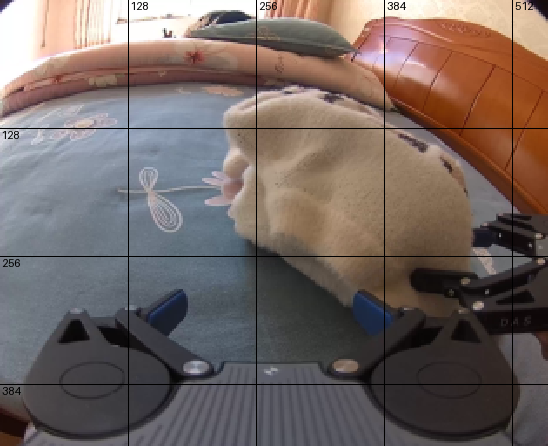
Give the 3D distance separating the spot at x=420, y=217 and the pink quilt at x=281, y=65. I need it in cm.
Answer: 94.5
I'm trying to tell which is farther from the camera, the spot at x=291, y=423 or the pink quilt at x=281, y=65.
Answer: pink quilt at x=281, y=65
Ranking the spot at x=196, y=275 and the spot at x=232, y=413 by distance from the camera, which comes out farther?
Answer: spot at x=196, y=275
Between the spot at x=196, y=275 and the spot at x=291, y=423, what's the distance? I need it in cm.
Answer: 20.1
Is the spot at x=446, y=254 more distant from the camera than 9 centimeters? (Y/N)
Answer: Y
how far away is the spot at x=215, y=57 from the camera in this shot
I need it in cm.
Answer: 77.0
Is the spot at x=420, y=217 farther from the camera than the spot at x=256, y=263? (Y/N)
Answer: N
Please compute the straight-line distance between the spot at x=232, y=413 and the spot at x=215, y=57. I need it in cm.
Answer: 101.8
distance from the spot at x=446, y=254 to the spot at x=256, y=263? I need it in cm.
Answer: 17.1
